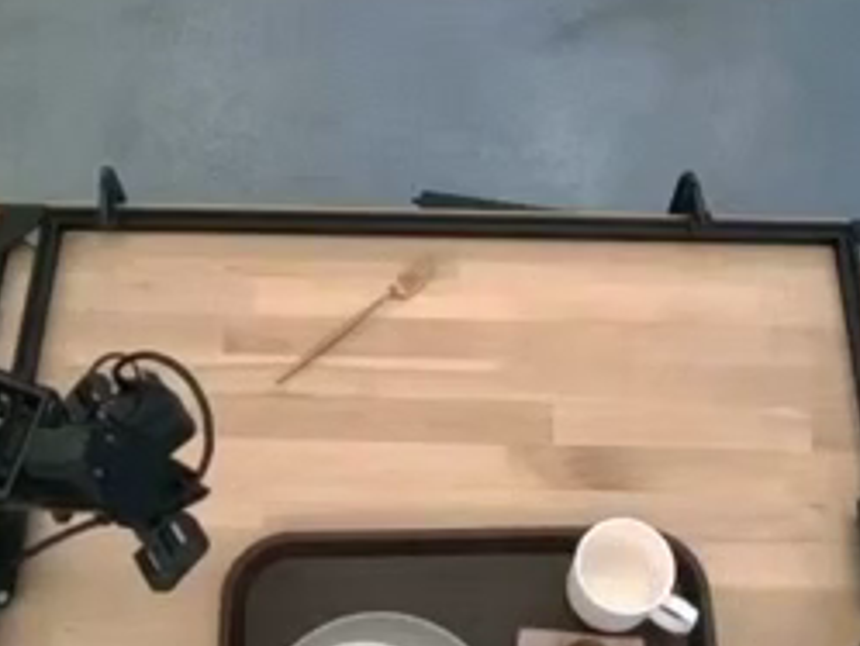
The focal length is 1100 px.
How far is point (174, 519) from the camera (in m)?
0.79
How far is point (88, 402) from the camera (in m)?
0.84
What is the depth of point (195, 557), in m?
0.79
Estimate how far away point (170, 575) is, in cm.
78.6
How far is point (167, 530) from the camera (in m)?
0.79
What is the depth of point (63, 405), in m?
0.86
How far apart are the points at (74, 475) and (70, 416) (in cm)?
18.3
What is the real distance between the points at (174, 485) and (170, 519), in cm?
4.8
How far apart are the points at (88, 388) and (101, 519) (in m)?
0.10
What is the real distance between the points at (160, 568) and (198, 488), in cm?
10.6
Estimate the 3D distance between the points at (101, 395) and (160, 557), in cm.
14.3
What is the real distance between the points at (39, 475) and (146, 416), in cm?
10.6
